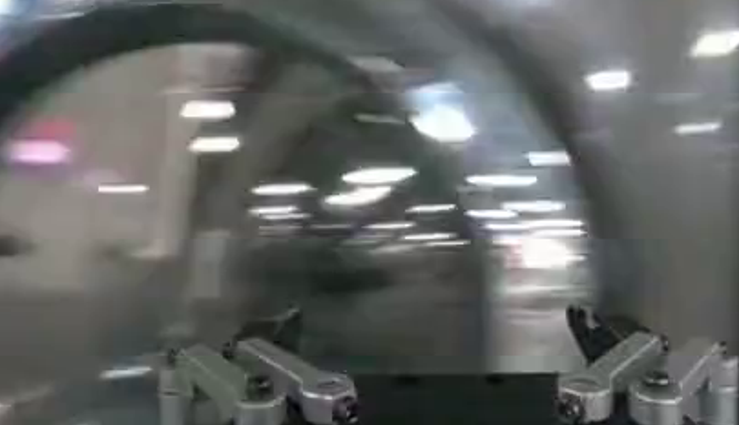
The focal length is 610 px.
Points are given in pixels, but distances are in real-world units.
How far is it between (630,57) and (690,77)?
0.043 metres

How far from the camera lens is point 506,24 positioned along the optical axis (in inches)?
18.33

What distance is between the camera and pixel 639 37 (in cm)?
40.5

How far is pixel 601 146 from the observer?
419 millimetres

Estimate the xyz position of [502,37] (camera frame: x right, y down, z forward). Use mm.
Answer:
(106, -139, 468)

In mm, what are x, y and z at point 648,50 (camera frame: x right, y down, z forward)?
(195, -113, 402)

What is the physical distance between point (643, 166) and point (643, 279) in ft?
0.256

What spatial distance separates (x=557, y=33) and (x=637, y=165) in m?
0.116

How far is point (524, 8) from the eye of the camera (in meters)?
0.457

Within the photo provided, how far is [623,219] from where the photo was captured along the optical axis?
0.413 meters

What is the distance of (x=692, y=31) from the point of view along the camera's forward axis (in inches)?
15.22

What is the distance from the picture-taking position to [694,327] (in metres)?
0.387

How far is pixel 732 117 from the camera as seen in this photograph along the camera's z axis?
0.373 m

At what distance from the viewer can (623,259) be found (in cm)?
41.3

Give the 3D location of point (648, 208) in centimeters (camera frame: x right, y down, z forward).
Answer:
(19.3, -0.2, 40.3)
